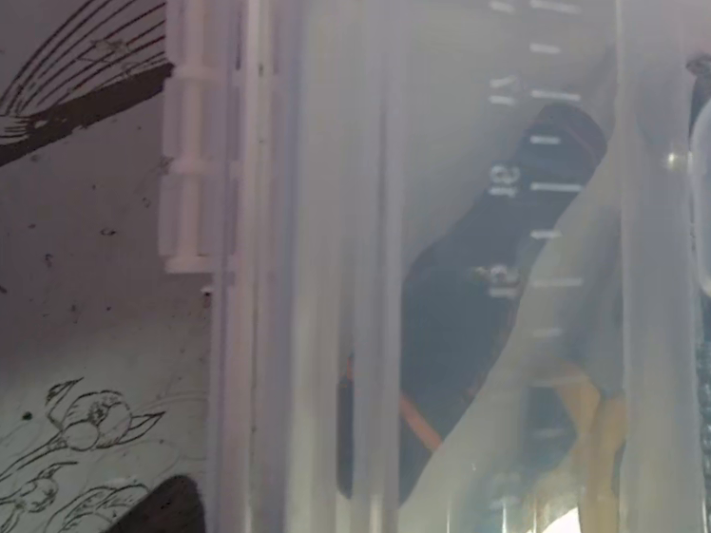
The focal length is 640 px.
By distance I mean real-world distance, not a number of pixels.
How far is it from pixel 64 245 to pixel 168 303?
2.8 cm

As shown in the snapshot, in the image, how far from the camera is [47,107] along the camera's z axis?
18.3 cm

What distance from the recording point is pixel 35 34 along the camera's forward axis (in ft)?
0.595

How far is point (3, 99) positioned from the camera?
18.1 cm

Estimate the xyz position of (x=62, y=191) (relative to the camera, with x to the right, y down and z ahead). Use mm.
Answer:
(-70, -20, 184)

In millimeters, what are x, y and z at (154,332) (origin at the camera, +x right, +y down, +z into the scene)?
(-49, 14, 190)

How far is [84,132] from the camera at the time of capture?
18.4 centimetres

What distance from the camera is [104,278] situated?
18.7 cm

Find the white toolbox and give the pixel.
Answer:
[245,387]

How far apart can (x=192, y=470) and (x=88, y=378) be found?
0.034 m

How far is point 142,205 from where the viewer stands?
0.188 m

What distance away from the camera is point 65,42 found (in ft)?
0.599

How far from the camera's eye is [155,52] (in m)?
0.187
